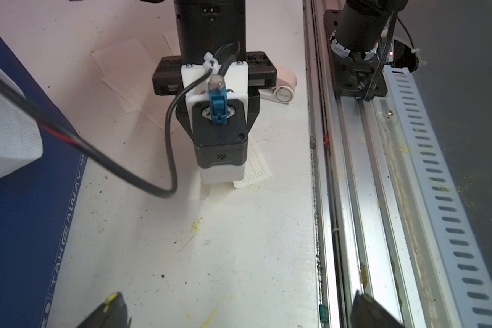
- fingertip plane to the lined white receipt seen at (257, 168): 0.191 metres
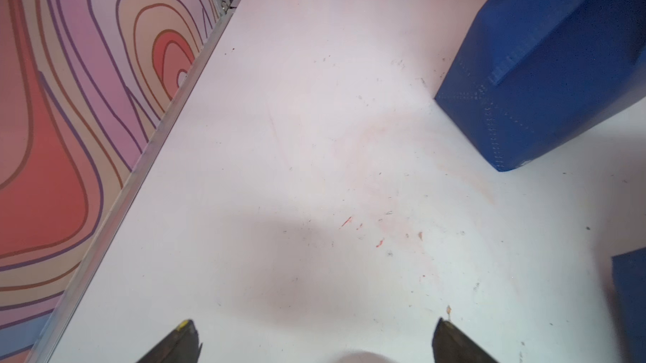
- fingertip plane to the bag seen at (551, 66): 0.139 metres
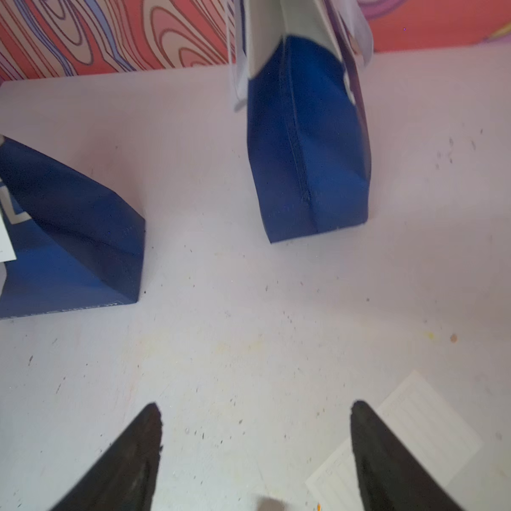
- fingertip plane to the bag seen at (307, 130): 0.175 metres
